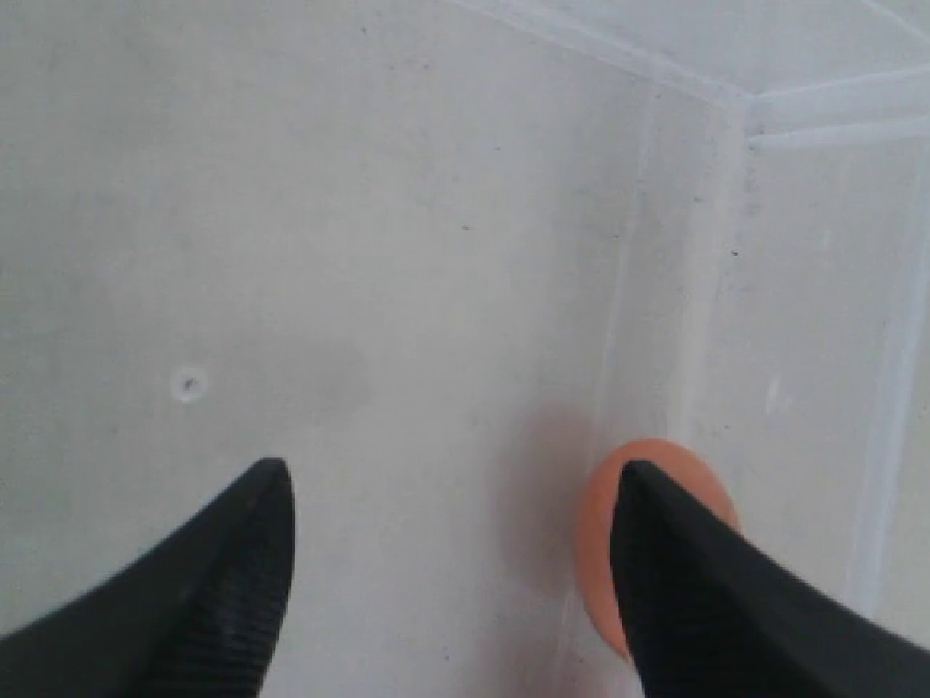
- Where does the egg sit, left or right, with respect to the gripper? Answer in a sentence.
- To reach the egg, the hand has to go right.
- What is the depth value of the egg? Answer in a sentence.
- The egg has a depth from the camera of 0.18 metres.
